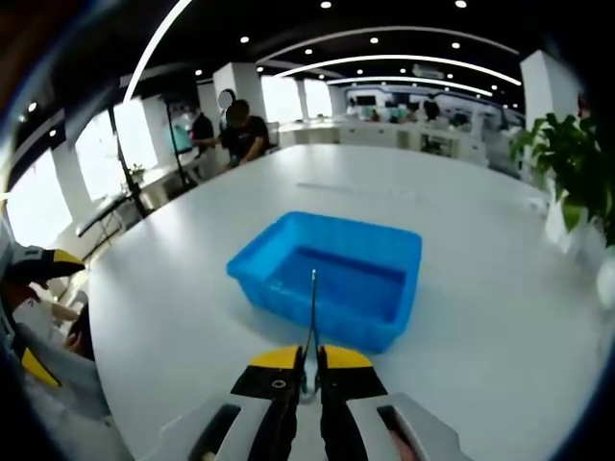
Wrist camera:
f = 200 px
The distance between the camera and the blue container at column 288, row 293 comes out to 16.1 cm.
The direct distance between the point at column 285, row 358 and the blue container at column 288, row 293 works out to 8.0 cm.
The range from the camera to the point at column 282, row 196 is 45.6 cm.
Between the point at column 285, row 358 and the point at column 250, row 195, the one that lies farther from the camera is the point at column 250, row 195.
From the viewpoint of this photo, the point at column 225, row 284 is 24.6 cm away.
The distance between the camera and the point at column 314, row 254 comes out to 26.7 cm.
